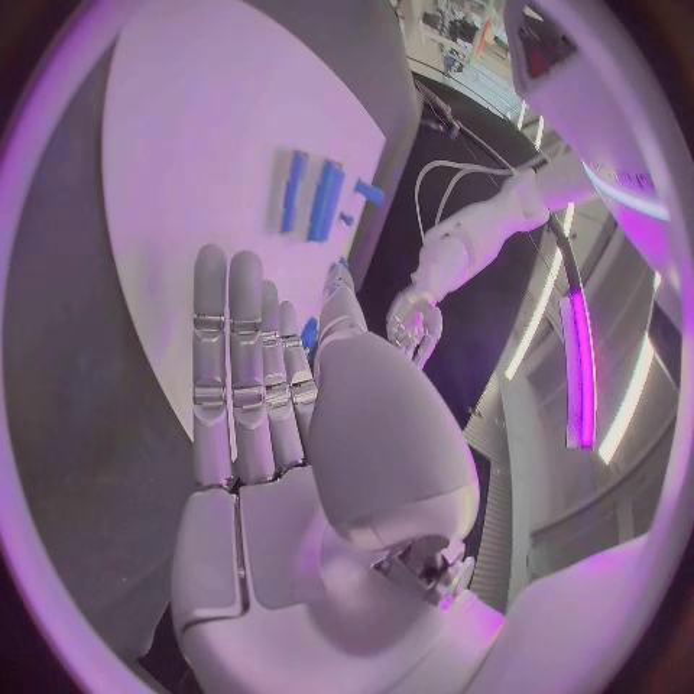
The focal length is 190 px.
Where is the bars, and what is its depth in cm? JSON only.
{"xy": [324, 200], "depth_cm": 16.3}
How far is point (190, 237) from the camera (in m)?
0.08
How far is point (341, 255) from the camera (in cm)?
34.4
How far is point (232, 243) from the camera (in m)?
0.12
